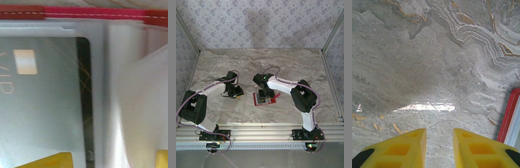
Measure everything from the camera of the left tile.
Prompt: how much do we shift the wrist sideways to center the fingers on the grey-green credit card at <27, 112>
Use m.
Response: Close to 0.042 metres to the left.

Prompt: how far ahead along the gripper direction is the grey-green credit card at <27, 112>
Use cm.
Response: 1.1 centimetres in the pointing direction.

